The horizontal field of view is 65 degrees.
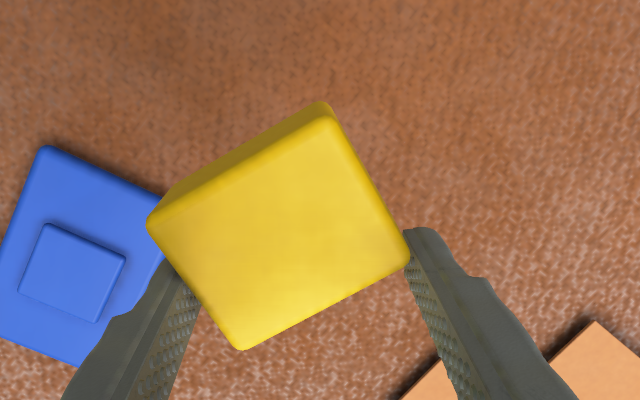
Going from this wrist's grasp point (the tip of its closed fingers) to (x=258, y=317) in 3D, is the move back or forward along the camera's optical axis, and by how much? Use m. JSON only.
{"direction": "back", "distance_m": 0.022}

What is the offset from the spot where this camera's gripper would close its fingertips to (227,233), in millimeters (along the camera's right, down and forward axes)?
(-19, -12, -30)

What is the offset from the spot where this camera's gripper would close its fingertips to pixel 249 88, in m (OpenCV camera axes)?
(-0.034, -0.084, 0.120)

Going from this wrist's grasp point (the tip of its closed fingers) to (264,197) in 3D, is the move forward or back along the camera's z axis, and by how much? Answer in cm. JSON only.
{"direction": "back", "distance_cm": 3.3}

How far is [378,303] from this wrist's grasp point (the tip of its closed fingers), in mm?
177

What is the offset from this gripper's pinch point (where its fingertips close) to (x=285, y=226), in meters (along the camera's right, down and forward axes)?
(-0.003, -0.014, -0.030)

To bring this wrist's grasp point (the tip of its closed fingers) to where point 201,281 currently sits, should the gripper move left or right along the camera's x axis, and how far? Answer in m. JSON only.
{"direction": "left", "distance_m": 0.027}

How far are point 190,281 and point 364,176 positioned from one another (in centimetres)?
5.6

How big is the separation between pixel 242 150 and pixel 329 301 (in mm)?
51

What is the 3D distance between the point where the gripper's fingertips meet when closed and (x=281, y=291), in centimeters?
2.5

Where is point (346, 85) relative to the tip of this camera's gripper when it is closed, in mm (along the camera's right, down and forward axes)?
(21, -86, 122)

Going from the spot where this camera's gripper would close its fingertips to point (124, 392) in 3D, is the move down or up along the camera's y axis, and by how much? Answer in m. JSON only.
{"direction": "down", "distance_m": 0.017}

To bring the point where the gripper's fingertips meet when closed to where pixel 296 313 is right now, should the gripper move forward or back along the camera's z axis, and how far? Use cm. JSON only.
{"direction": "back", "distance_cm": 2.2}

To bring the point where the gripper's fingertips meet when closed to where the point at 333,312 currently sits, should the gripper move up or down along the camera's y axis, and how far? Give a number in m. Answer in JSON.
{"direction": "down", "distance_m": 0.053}

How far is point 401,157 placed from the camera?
303mm

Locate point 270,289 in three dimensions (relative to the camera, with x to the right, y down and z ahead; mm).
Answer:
(-14, 25, 142)

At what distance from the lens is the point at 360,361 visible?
344 millimetres

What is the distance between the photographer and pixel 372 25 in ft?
0.917

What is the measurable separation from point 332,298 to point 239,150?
0.169 feet

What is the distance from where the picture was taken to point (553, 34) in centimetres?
28.5
